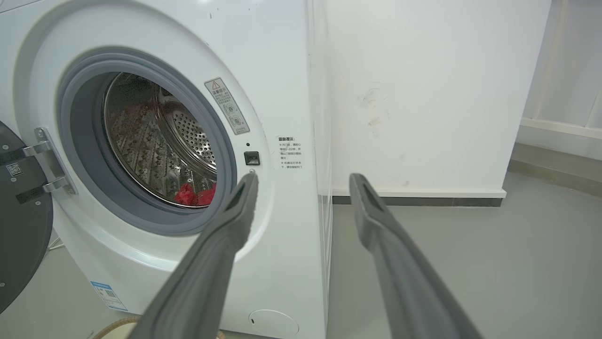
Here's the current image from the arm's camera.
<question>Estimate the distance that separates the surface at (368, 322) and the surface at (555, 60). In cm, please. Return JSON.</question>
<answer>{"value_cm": 148.6}</answer>
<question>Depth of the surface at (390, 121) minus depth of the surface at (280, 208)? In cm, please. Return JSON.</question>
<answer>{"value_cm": 50.7}</answer>
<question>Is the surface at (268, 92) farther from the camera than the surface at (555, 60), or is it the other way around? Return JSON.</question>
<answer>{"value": "surface at (555, 60)"}</answer>
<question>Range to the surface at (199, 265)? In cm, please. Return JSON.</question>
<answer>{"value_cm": 6.7}</answer>
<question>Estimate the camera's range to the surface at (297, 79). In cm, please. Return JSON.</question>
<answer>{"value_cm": 28.0}</answer>
